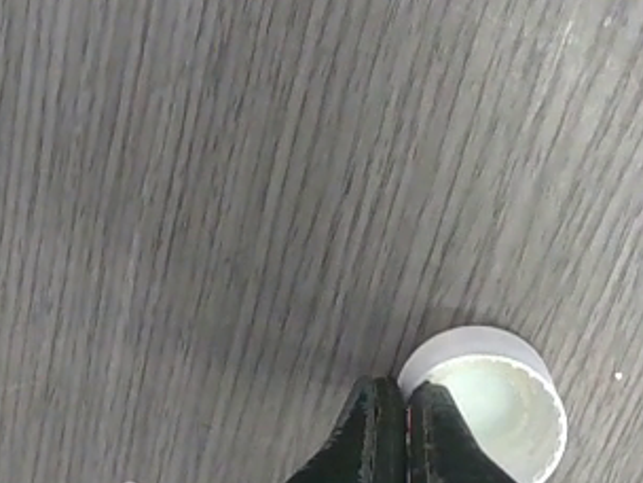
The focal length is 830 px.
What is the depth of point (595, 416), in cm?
16.2
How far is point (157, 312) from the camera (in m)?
0.147
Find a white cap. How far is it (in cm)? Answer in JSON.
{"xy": [498, 380], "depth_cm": 15.1}
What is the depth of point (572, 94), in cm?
13.6
